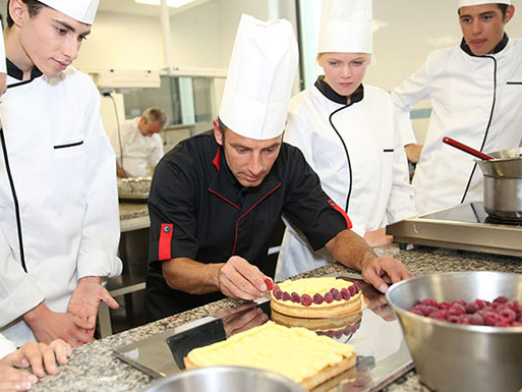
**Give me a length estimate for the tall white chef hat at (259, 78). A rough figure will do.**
0.3 m

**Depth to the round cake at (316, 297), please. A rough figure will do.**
1.3 m

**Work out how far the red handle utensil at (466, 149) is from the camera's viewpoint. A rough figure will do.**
1.6 m

